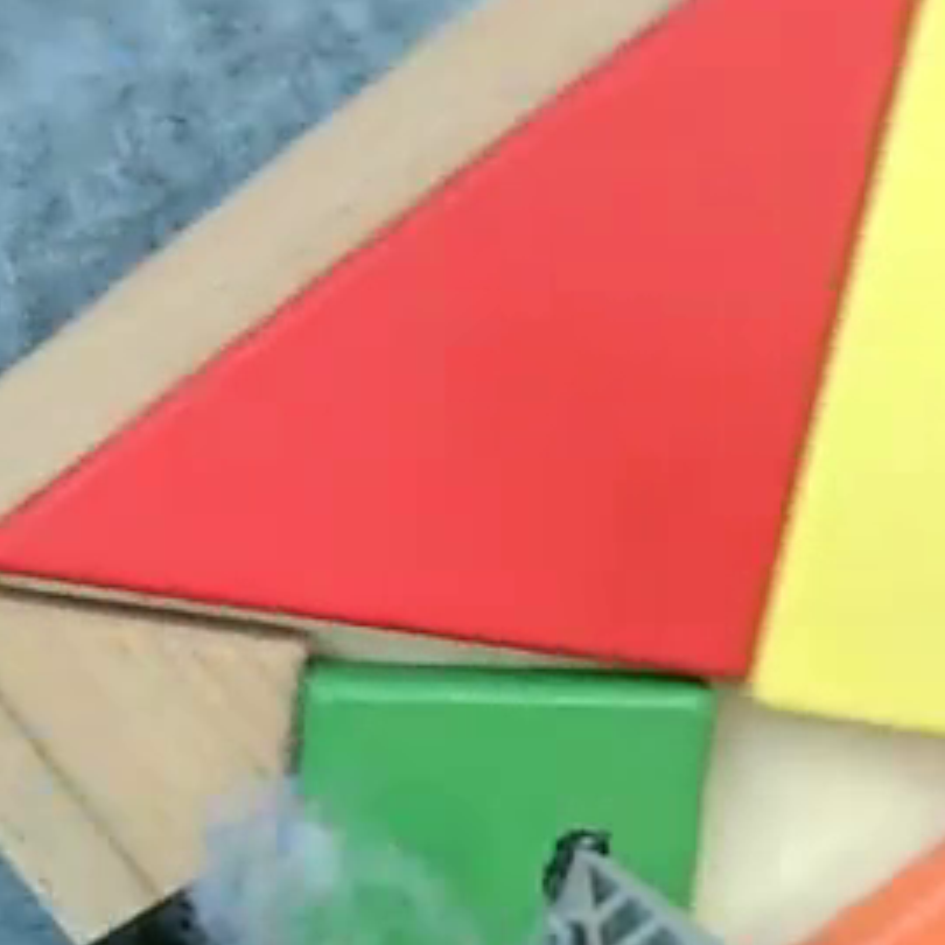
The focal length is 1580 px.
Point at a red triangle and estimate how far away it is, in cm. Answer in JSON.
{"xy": [516, 428], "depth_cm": 13.0}
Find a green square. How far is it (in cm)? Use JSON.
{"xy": [460, 768], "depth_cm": 13.7}
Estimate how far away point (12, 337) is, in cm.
14.0
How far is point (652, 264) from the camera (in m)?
0.126
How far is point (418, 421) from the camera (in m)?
0.130
